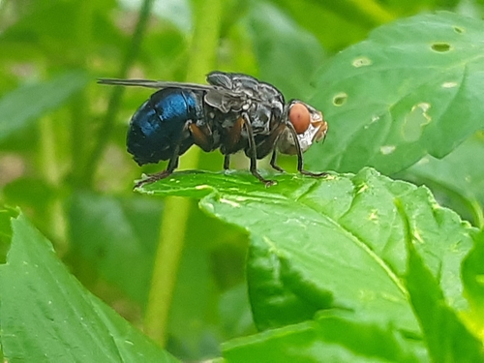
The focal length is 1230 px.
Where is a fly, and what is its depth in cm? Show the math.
Pixel: (221, 123)
Edge pixels: (132, 119), (327, 127)
Apparent size = sqrt((327 - 132)**2 + (127 - 119)**2) = 195 px
Actual size ~ 1.3 cm
Depth = focal length * actual size / apparent size = 1230 * 1.3 / 195 = 8.2 cm
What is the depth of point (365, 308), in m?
0.06
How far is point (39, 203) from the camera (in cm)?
10.9
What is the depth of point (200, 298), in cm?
10.2
